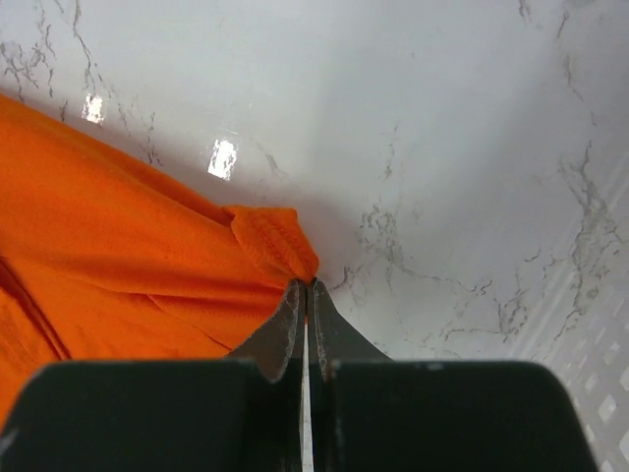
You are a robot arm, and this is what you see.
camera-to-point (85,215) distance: 18.0 cm
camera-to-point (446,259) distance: 16.2 cm
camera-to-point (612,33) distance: 13.2 cm
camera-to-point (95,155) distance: 17.3 cm
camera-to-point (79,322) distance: 20.3 cm
